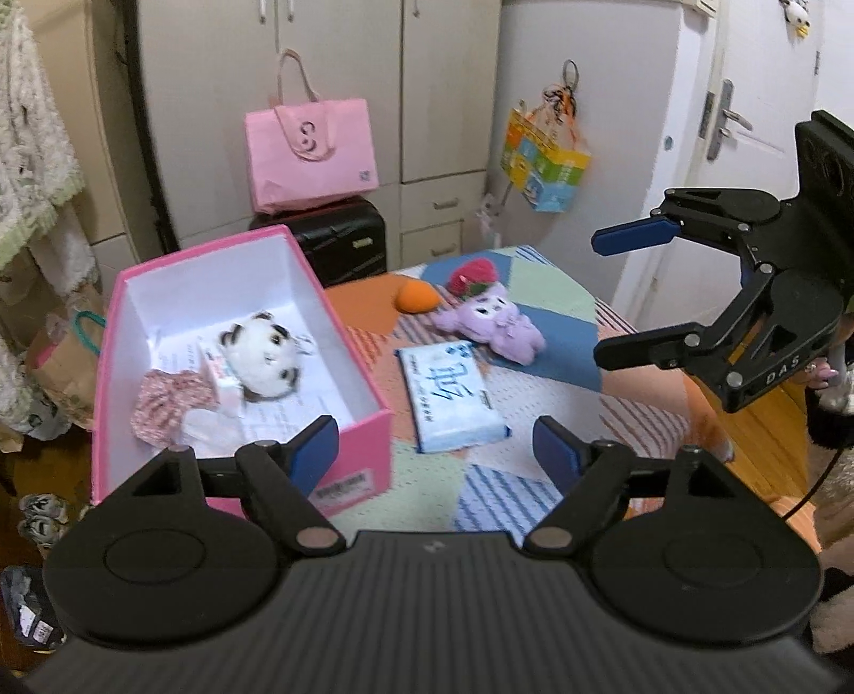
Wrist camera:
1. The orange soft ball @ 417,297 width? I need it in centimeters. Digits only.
5.3
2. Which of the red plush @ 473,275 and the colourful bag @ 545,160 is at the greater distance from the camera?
colourful bag
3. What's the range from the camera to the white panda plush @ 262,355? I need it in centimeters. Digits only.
33.2
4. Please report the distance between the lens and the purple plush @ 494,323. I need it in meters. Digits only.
0.428
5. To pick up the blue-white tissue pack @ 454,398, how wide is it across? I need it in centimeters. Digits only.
7.4
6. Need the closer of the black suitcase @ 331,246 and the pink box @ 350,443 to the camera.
pink box
